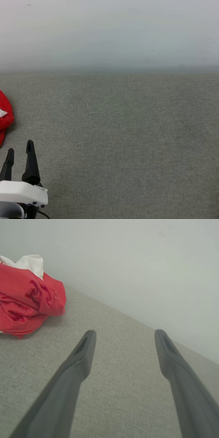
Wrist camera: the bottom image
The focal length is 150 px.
[request] For this image, determine the depth of the garment at pixel <5, 296>.
[reply] 234mm
[request] For this image, determine the depth of the surface at <119, 236>.
[reply] 505mm
[request] For this image, determine the depth of the surface at <134, 366>.
[reply] 300mm
[request] For this image, determine the depth of the surface at <53, 361>.
[reply] 246mm
[request] For this image, determine the depth of the surface at <133, 342>.
[reply] 363mm
[request] For this image, determine the depth of the surface at <37, 231>.
[reply] 560mm
[request] depth of the surface at <161, 286>
[reply] 556mm
